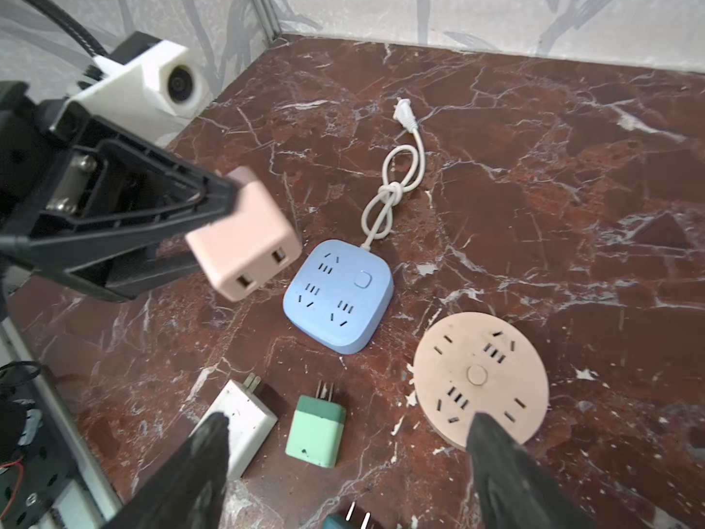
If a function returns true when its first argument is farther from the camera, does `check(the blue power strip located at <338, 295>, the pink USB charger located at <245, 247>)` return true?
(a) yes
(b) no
a
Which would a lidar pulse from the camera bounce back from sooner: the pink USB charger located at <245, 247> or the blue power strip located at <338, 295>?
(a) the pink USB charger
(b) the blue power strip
a
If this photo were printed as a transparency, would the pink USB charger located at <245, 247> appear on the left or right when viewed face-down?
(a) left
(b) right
b
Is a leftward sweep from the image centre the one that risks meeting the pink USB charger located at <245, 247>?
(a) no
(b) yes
b
